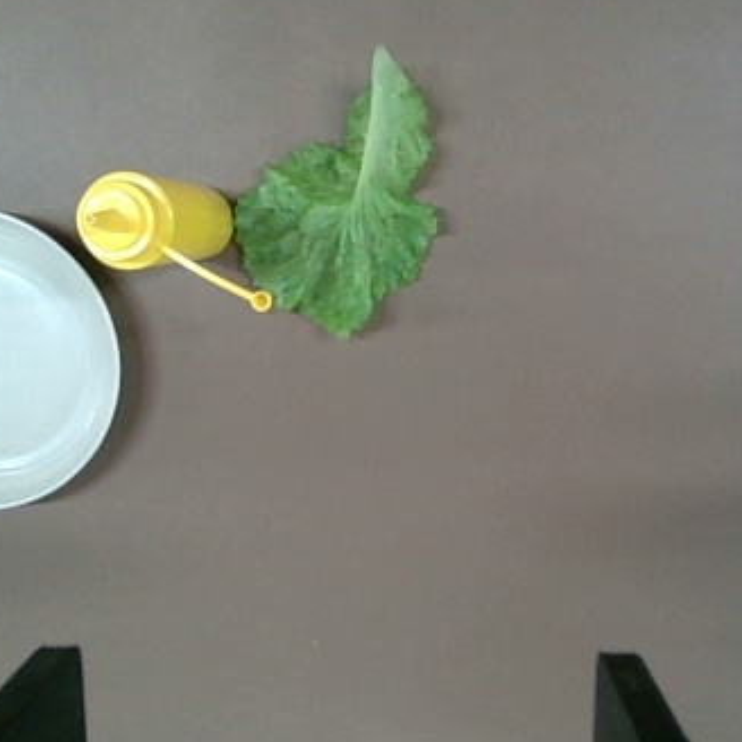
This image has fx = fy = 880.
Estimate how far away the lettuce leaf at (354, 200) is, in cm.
55.5
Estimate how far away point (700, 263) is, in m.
0.559
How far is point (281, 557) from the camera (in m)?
0.599
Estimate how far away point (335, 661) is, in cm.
61.0
